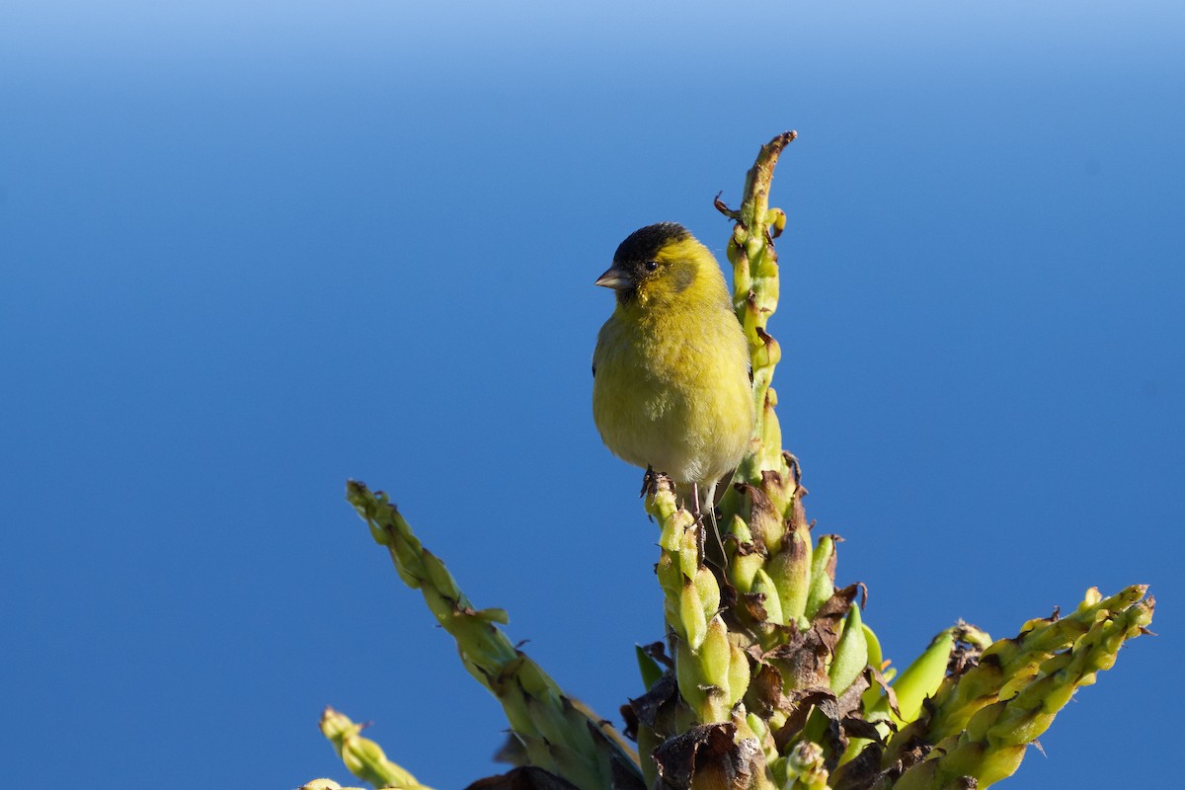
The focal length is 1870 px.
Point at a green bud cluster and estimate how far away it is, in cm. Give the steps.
Position in the image: (695, 615)
Edges: (660, 477), (722, 722)
Span in pixels = sqrt((722 - 660)^2 + (722 - 477)^2) = 253 px
True span: about 6.8 cm
Distance from the camera = focal length * true span / span in pixels = 1870 * 6.8 / 253 = 50.3 cm
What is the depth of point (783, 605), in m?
0.554
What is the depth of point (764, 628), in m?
0.544
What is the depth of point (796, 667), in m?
0.541
